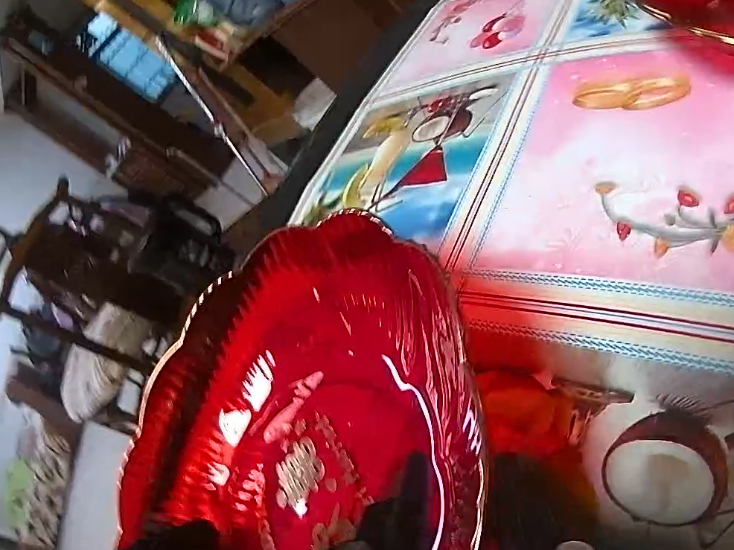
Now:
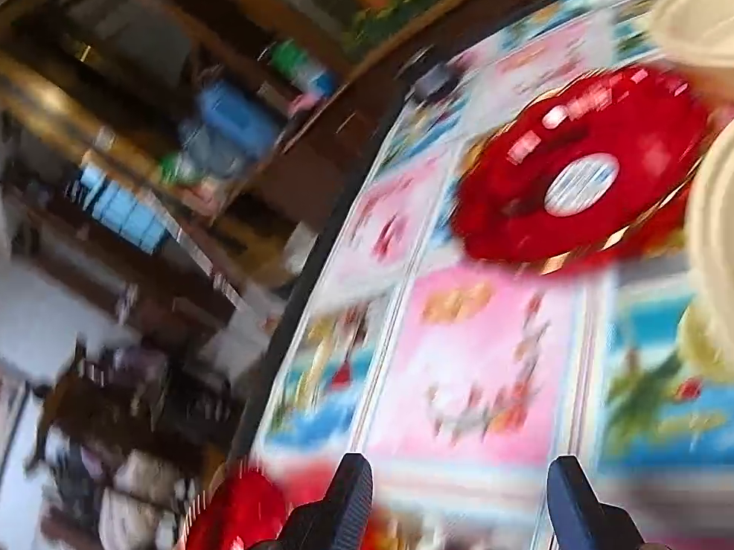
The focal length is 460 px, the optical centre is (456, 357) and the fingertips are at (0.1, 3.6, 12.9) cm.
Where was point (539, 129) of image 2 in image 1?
out of view
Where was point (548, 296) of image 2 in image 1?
out of view
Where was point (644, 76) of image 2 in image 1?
out of view
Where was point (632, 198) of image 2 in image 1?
out of view
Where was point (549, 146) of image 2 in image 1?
out of view
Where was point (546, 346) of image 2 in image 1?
out of view
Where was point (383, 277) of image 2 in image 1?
[495, 65]
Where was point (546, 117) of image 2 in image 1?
out of view
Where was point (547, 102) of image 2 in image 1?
out of view
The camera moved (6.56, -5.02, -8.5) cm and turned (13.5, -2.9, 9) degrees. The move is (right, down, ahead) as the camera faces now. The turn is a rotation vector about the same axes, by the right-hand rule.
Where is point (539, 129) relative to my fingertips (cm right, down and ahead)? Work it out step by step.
In image 1: out of view, so can't triangulate
Depth by eye: about 25.6 cm
Right of the camera: about 5.1 cm
Down from the camera: about -14.1 cm
Offset = (right, down, depth) - fingertips = (5.1, -14.1, 25.6) - (0.1, 3.6, 12.9) = (5.0, -17.7, 12.7) cm
Between the fingers? no
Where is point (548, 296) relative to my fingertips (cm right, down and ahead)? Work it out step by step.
In image 1: out of view, so can't triangulate
Depth by eye: about 21.5 cm
Right of the camera = (x - centre x) * depth / focal length = (548 - 456) * 21.5 / 460 = 4.3 cm
Down from the camera = (y - centre y) * depth / focal length = (296 - 357) * 21.5 / 460 = -2.9 cm
Offset = (right, down, depth) - fingertips = (4.3, -2.9, 21.5) - (0.1, 3.6, 12.9) = (4.2, -6.5, 8.6) cm
Between the fingers? no
